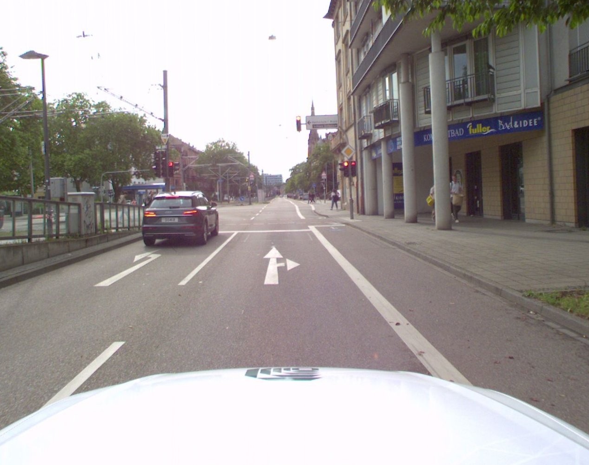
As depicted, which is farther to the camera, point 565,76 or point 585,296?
point 565,76

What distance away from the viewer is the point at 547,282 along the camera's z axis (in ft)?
22.5

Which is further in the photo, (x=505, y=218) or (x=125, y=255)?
(x=505, y=218)

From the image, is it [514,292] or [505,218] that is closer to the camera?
[514,292]

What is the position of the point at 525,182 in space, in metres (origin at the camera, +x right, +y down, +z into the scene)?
(8.34, -1.81, 16.68)

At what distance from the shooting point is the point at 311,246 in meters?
12.9

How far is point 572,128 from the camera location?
13897 mm

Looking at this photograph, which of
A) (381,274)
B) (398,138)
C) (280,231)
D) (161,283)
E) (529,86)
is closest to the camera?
(161,283)

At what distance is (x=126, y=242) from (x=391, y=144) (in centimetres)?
1306

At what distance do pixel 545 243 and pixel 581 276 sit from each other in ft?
13.4

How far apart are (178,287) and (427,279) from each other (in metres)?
4.18

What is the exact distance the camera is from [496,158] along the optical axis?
18750 millimetres

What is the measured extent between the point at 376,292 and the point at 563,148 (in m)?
10.9

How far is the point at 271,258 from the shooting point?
1054 cm

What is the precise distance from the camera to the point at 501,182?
18577mm

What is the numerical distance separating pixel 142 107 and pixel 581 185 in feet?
65.4

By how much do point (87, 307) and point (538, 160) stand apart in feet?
49.9

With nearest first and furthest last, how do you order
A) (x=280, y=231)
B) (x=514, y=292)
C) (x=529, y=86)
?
(x=514, y=292)
(x=529, y=86)
(x=280, y=231)

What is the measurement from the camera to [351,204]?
30.8m

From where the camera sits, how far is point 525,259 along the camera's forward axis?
8.91 m

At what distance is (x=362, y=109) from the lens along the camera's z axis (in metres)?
26.3

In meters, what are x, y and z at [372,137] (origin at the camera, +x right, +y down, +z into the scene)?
(4.06, -4.96, 23.62)

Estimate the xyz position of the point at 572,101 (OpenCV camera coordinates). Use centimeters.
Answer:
(834, -392, 1374)
